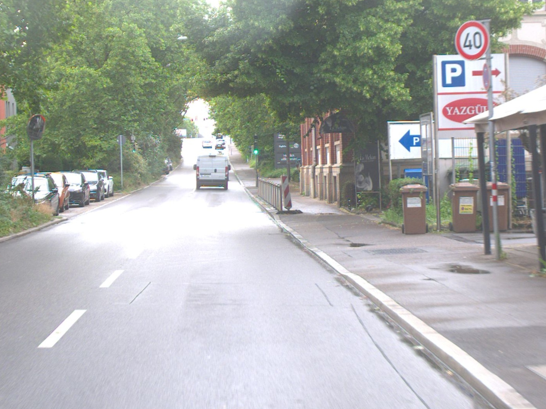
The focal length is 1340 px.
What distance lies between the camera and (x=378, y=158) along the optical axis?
41.6 meters

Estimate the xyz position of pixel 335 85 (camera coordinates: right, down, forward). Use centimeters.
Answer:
(190, -361, 4087)

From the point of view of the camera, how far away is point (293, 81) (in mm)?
39858

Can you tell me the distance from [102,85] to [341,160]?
78.5ft

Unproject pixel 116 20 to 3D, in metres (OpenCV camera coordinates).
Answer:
(-9.04, -10.58, 77.04)

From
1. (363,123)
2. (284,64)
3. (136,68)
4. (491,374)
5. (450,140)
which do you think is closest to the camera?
(491,374)

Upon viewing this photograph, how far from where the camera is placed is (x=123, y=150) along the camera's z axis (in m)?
75.7

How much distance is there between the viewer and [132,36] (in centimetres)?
7570

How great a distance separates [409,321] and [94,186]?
143 feet

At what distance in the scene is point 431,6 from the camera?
38.2 m

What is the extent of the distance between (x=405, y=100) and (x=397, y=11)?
2.82m

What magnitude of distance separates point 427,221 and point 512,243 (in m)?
4.85

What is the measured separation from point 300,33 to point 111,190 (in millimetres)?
25007

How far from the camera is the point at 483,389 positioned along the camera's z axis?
932 cm

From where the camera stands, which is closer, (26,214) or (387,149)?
(26,214)

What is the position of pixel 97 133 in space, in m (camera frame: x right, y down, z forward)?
(-9.94, -4.02, 75.88)

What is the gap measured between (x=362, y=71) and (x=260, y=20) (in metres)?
3.62

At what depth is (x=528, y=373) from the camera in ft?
31.3

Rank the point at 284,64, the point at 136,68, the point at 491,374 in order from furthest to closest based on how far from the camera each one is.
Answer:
the point at 136,68 → the point at 284,64 → the point at 491,374

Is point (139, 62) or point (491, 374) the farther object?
point (139, 62)

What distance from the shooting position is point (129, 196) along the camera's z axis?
65318 millimetres

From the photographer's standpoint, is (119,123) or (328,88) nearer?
(328,88)

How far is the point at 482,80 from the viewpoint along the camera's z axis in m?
29.6
